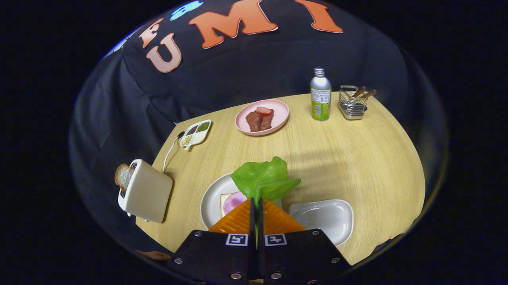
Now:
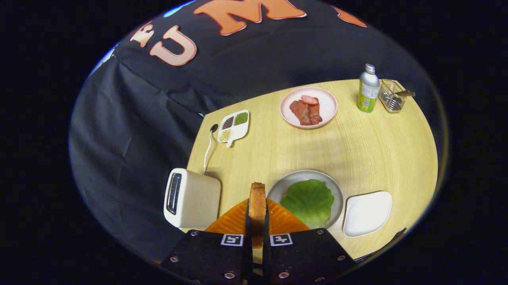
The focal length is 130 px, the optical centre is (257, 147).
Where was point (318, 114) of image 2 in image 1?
[269, 123]
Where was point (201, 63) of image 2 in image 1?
[182, 73]
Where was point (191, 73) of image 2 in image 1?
[173, 81]
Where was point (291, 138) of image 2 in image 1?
[240, 144]
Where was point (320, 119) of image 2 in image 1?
[269, 127]
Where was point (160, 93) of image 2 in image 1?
[144, 96]
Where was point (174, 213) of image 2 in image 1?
[123, 197]
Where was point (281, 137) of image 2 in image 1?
[231, 143]
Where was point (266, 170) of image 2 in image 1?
[212, 172]
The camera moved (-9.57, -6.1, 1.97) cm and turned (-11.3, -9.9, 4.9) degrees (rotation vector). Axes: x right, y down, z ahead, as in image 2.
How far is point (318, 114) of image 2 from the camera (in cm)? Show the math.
Same point in image 1: (269, 123)
Lens distortion: too large to triangulate
Estimated depth ≈ 36.9 cm
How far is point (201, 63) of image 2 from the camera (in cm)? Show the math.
Same point in image 1: (182, 73)
Lens distortion: too large to triangulate
Estimated depth ≈ 47.2 cm
